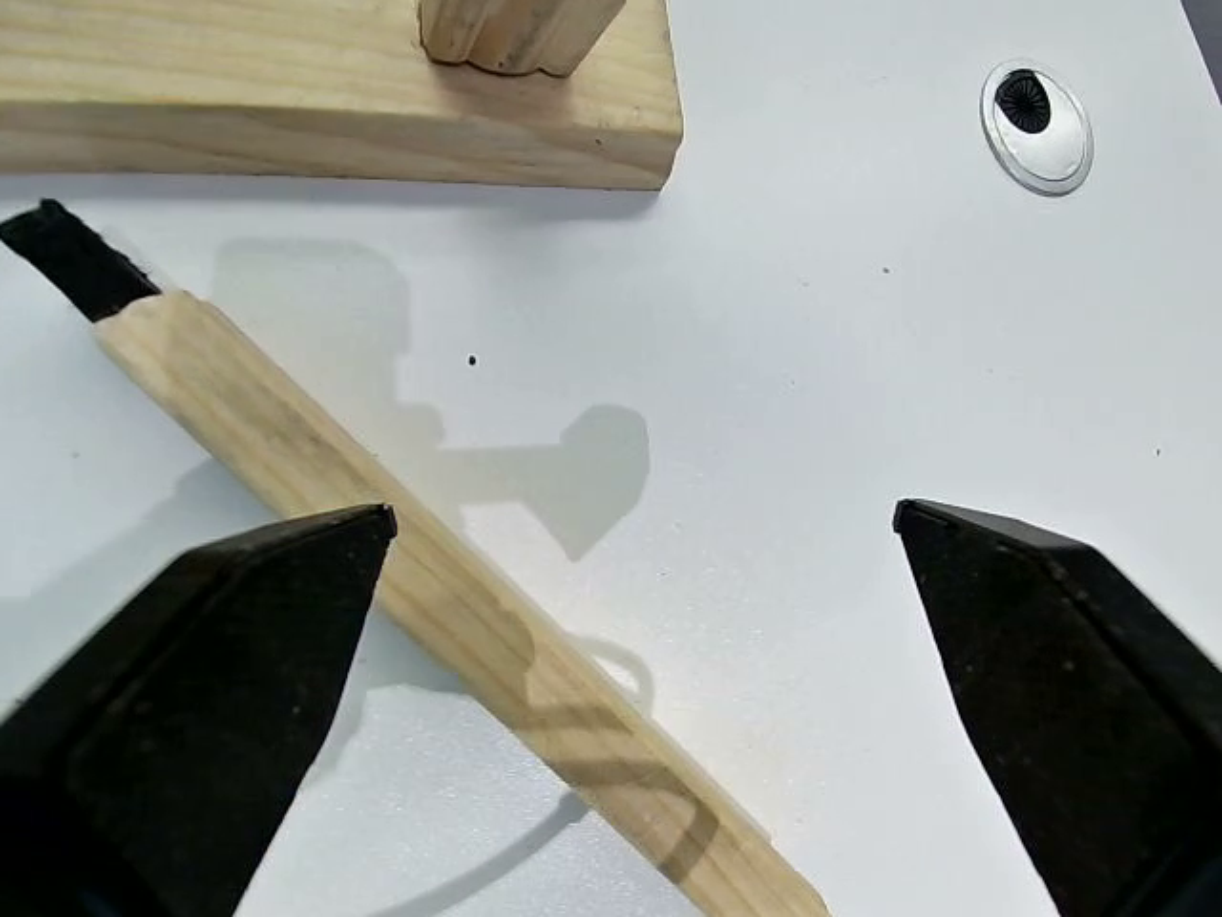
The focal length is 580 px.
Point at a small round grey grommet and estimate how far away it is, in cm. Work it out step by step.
Position in the image: (1032, 121)
Opposite edges: (1004, 63), (1068, 191)
Size in the image = √((1068 − 1004)² + (191 − 63)²) = 143 px
Physical size ≈ 5.9 cm
Depth = focal length × physical size / size in the image = 580 × 5.9 / 143 = 23.9 cm
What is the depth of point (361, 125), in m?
0.144
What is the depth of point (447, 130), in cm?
14.9
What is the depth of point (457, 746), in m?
0.159
